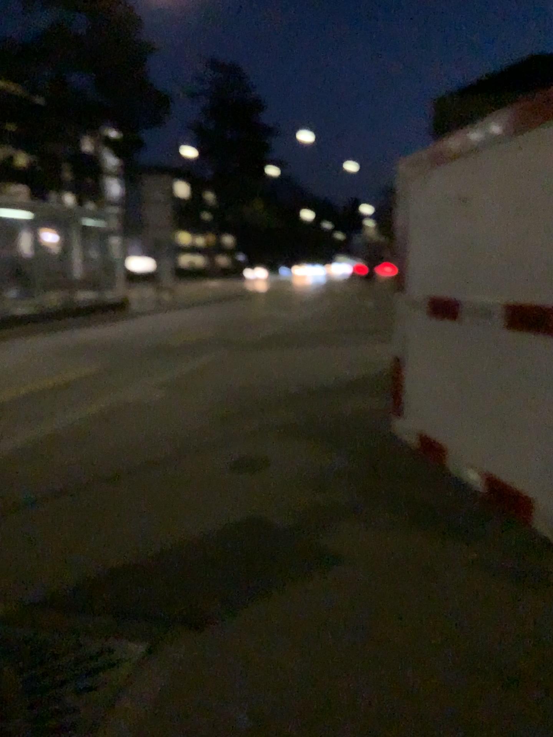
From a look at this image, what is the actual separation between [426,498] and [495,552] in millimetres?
738

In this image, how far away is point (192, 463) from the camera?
430 centimetres

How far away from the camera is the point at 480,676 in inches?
80.5

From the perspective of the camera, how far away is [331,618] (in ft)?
7.87

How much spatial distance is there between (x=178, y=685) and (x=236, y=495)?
170cm

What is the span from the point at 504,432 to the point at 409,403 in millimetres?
1412

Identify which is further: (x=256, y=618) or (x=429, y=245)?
(x=429, y=245)

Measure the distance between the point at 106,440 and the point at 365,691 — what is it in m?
3.35

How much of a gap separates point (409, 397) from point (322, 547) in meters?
2.06

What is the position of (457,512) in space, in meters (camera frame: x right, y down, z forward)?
(0.99, 0.82, 3.39)

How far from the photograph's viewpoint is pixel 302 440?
4.89m

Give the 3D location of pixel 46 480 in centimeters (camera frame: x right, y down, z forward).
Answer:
(-147, 77, 402)

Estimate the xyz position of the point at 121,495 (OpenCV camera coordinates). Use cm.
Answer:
(-92, 80, 373)

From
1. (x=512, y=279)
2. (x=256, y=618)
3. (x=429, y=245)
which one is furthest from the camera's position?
(x=429, y=245)

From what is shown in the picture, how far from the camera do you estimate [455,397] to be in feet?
13.3

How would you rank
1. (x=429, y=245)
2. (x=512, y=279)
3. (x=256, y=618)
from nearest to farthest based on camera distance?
(x=256, y=618) → (x=512, y=279) → (x=429, y=245)

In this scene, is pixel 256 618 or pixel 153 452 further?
pixel 153 452

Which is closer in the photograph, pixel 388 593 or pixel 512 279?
pixel 388 593

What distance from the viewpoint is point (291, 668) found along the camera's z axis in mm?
2115

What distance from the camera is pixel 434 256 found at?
4.25 metres

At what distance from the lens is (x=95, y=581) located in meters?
2.74

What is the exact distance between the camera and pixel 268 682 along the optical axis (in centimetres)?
205

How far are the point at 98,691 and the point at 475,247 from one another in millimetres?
2984
